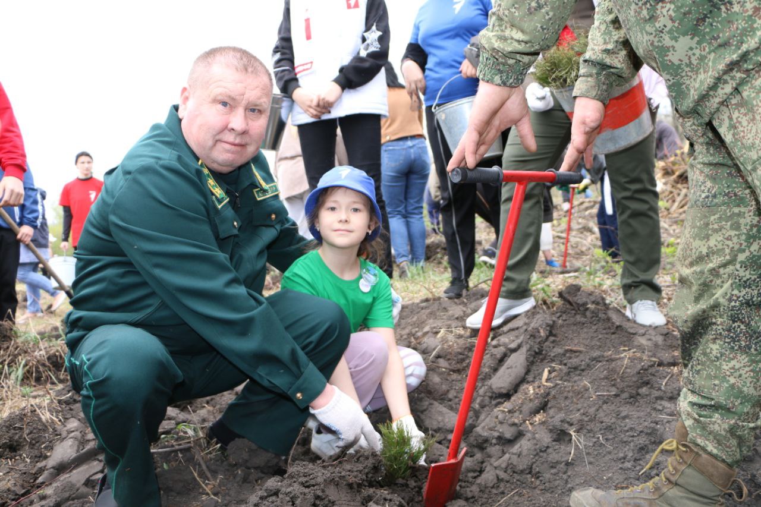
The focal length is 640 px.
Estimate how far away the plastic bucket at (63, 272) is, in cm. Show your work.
Opposite edges: (68, 255), (68, 287)
Physical size ≈ 31.4 cm
Size in the image = 287 - 255 = 32 px
Distance = focal length × physical size / size in the image = 640 × 31.4 / 32 = 628.0 cm
